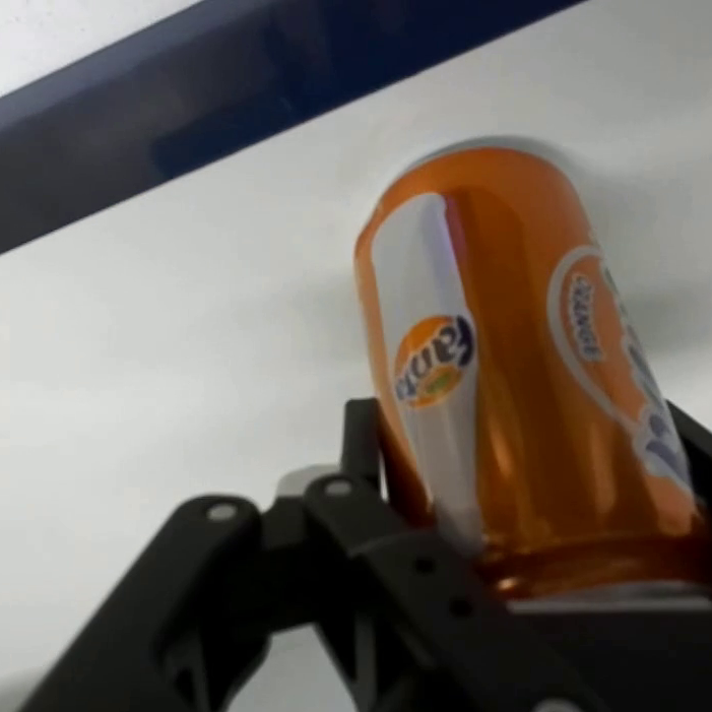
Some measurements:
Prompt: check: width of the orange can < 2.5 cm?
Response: no

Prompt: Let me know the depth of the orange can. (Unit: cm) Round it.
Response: 13 cm

